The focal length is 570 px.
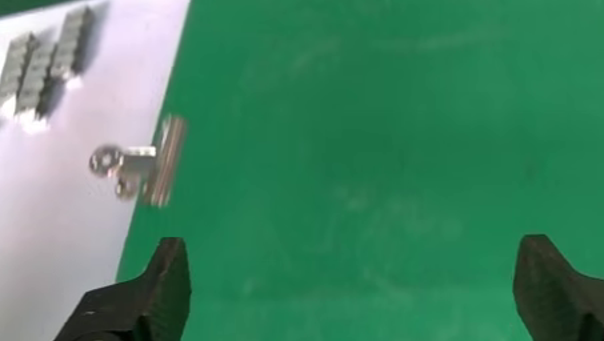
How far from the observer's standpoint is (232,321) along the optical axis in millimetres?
310

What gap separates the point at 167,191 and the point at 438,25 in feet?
0.70

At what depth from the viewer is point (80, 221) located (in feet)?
1.67

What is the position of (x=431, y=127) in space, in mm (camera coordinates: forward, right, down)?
(348, 78, -25)

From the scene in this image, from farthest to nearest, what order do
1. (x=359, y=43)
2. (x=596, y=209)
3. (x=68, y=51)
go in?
(x=68, y=51) → (x=359, y=43) → (x=596, y=209)

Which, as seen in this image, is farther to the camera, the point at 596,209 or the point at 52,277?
the point at 52,277

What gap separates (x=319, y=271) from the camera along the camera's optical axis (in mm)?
313

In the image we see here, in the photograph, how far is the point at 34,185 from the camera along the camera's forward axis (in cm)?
55.9

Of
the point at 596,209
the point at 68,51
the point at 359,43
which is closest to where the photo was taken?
the point at 596,209

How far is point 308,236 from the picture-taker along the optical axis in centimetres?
32.7

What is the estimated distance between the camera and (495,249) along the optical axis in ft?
0.96

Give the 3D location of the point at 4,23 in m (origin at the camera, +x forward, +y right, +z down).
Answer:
(0.756, -0.381, -0.186)

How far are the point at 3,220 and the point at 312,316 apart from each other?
0.38 meters

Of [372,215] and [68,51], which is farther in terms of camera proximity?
[68,51]

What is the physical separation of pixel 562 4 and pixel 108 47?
475 mm

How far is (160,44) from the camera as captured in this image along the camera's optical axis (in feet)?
2.07

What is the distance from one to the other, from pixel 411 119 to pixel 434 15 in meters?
0.09

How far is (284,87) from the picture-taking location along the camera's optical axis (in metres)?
0.40

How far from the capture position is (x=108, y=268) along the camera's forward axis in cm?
46.5

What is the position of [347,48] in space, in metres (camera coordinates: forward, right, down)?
(0.407, 0.032, -0.084)

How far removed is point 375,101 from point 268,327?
160mm

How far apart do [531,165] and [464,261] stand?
2.68 inches

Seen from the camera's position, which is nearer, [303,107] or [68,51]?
[303,107]
